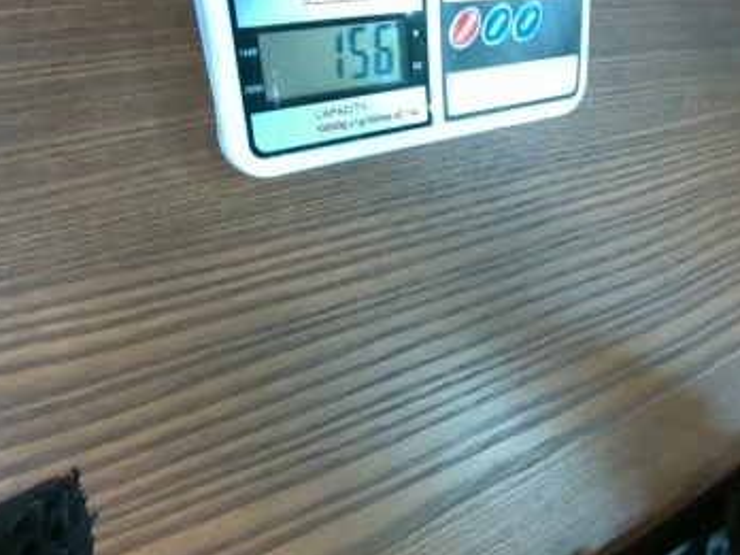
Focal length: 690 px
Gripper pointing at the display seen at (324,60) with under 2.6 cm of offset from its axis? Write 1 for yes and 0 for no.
0
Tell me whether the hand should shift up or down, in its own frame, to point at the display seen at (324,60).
up
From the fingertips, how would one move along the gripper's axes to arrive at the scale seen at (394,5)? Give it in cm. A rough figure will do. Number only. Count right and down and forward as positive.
(-1, -5, +16)
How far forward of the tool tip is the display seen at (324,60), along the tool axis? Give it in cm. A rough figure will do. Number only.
15
